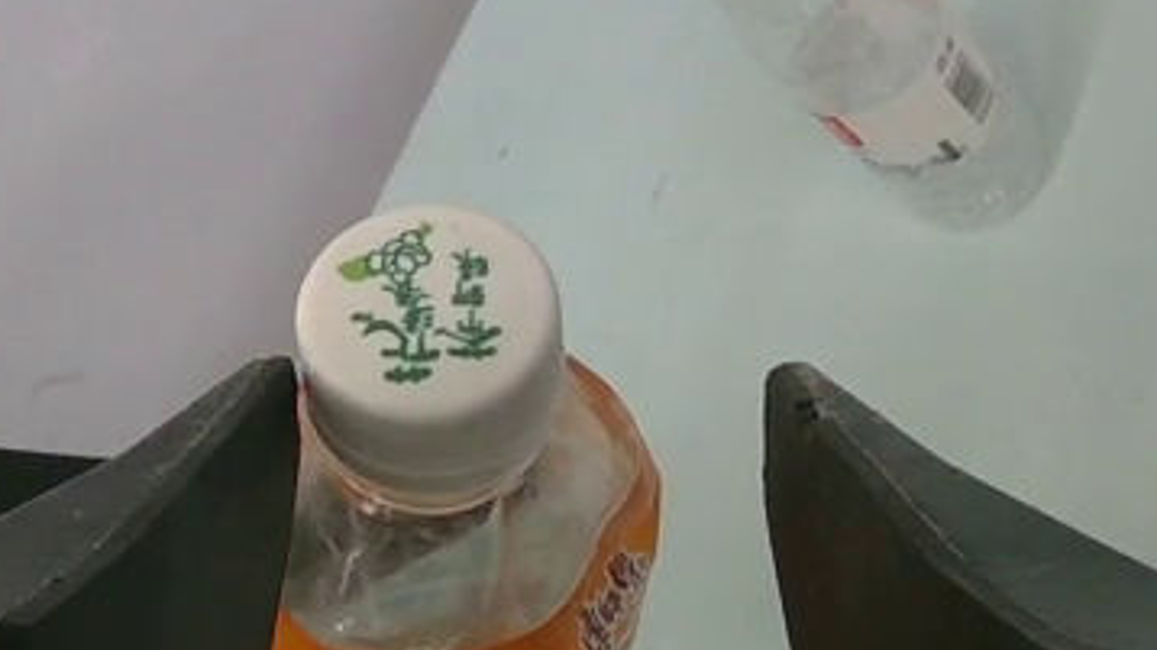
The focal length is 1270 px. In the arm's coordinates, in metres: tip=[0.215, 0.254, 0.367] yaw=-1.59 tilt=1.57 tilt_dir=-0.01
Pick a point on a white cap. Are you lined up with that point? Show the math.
White cap: at (428, 315)
Spot straight below the gripper: (527, 393)
Error right in the picture ≈ -0.002 m
Error up in the picture ≈ 0.005 m
Picture right, in the arm's axes = (cos(yaw), sin(yaw)) = (cos(-1.59), sin(-1.59)) = (-0.019, -1.000)
Picture up, in the arm's axes = (-sin(yaw), cos(yaw)) = (1.000, -0.019)
Move = error right * picture right + error up * picture up = -0.002 * (-0.019, -1.000) + 0.005 * (1.000, -0.019) = (0.005, 0.002) m
New position = tip + move = (0.215, 0.254) + (0.005, 0.002) = (0.220, 0.256) m
Distance to move = sqrt(0.005^2 + 0.002^2) = 0.005 m
Lined up (within 0.02 m)? 0.005 < 0.02, so yes
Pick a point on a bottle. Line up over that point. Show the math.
Bottle: at (828, 1)
Spot straight below the gripper: (527, 393)
Error right in the picture ≈ -0.030 m (as if seen from straight overhead; perspective puts the point's pixel right of the landing spot)
Error up in the picture ≈ 0.257 m
Picture right, in the arm's axes = (cos(yaw), sin(yaw)) = (cos(-1.59), sin(-1.59)) = (-0.019, -1.000)
Picture up, in the arm's axes = (-sin(yaw), cos(yaw)) = (1.000, -0.019)
Move = error right * picture right + error up * picture up = -0.030 * (-0.019, -1.000) + 0.257 * (1.000, -0.019) = (0.258, 0.025) m
New position = tip + move = (0.215, 0.254) + (0.258, 0.025) = (0.473, 0.279) m
Distance to move = sqrt(0.258^2 + 0.025^2) = 0.259 m
Lined up before moving (within 0.02 m)? 0.259 >= 0.02, so no
